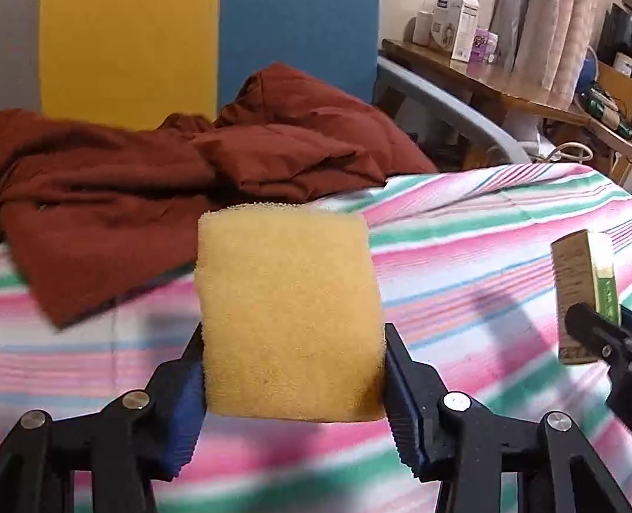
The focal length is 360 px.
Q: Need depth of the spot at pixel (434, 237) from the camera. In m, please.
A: around 0.263 m
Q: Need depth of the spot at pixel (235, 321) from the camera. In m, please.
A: around 0.096 m
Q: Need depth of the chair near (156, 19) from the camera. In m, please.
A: around 0.536 m
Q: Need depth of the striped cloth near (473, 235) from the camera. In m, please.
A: around 0.273 m
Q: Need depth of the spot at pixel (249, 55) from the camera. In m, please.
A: around 0.646 m
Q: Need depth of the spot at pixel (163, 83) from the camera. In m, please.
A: around 0.614 m
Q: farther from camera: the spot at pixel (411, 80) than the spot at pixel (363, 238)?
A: yes
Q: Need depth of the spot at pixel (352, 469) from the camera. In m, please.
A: around 0.132 m
